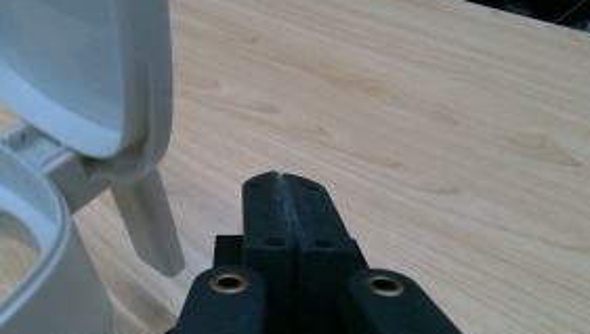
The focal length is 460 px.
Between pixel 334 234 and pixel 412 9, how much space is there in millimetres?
366

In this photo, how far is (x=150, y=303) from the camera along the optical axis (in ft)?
0.608

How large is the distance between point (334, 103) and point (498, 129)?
0.098 metres

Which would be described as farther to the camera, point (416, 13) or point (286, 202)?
point (416, 13)

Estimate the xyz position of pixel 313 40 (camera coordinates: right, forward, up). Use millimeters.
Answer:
(13, 359, 96)

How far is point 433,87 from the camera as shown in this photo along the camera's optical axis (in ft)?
1.052

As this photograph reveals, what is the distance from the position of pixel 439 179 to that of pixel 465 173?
0.052 feet

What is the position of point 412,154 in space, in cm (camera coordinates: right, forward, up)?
(6.5, 26.8, 0.7)

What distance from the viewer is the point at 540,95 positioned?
0.320 metres

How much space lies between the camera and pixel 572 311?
0.655 feet

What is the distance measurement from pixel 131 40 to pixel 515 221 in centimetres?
21.2

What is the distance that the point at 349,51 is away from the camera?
0.351 meters

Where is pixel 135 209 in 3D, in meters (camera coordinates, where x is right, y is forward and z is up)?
(-0.052, 0.142, -0.014)

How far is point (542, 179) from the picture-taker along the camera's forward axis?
25.9cm

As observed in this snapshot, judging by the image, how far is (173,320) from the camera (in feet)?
0.592

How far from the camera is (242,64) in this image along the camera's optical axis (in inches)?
13.00

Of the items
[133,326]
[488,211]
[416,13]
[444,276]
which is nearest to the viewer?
[133,326]

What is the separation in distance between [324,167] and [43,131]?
0.163 metres

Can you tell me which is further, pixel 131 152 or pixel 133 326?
pixel 133 326

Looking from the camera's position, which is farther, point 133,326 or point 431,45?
point 431,45

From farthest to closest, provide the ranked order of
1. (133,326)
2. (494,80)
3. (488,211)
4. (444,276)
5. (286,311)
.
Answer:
(494,80), (488,211), (444,276), (133,326), (286,311)

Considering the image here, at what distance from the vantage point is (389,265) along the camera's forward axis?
20.9cm

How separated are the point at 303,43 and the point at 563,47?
7.69 inches
